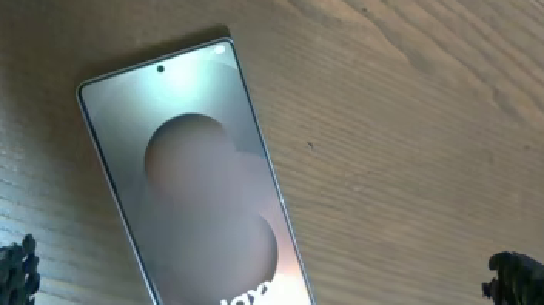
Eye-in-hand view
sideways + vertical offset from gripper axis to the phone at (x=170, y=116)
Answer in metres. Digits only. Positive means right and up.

[-0.048, -0.036]

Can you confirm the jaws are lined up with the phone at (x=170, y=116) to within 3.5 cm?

No

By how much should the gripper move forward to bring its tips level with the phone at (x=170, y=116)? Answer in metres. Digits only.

0.137

